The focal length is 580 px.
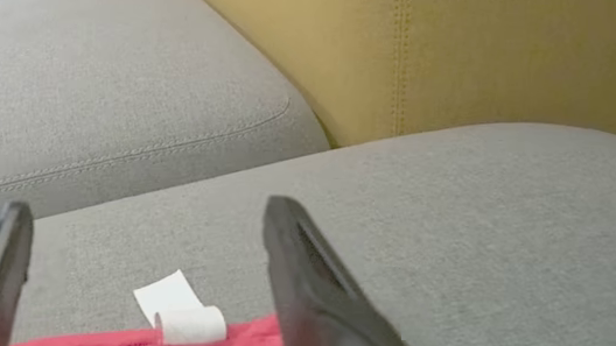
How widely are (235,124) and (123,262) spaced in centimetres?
25.4

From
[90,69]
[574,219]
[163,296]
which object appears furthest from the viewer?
[90,69]

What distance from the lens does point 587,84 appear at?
0.548 m

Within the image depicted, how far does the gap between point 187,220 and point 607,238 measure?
0.655 ft

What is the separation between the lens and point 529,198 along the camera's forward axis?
338mm

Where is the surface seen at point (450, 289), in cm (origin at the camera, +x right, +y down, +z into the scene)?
(5.8, 4.9, 26.9)

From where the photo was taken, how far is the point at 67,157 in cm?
46.4

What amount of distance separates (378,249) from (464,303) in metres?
0.048

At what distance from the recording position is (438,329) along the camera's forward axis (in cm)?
24.8

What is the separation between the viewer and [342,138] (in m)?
0.585

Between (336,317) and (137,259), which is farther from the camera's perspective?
(137,259)

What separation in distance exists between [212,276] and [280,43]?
43.5 centimetres

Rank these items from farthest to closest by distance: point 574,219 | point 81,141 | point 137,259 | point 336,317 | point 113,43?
1. point 113,43
2. point 81,141
3. point 574,219
4. point 137,259
5. point 336,317

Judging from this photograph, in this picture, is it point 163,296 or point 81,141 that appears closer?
point 163,296

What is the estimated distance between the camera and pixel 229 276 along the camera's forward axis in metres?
0.275

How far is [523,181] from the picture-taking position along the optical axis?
35.5 centimetres

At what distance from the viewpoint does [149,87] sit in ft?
1.771

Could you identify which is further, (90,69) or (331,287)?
(90,69)

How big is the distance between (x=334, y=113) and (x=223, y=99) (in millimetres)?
110

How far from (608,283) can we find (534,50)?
0.282 metres

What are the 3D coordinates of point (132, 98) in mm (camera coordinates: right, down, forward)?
(-162, -71, 523)

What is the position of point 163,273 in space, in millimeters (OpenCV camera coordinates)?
(-69, 50, 276)

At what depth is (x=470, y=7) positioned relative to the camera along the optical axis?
48.1 cm
